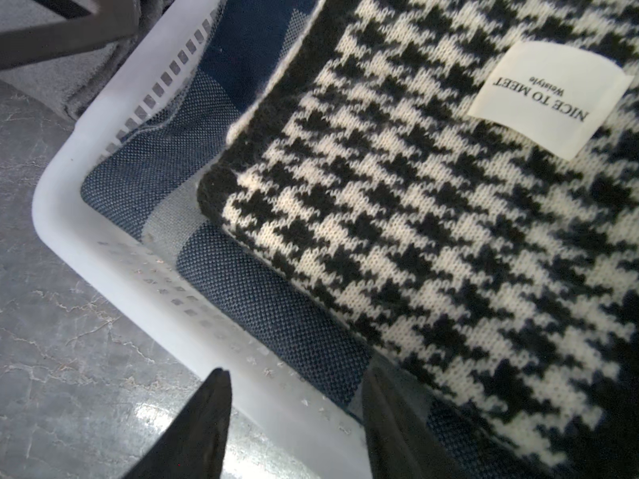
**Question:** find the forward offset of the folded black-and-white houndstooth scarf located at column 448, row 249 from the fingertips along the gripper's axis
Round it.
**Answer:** Something like 2 in.

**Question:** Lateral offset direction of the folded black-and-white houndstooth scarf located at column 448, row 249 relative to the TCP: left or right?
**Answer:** Confirmed: right.

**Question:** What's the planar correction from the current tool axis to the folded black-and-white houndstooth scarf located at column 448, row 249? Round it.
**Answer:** It's 3 in to the right and 1 in up in the gripper's frame.

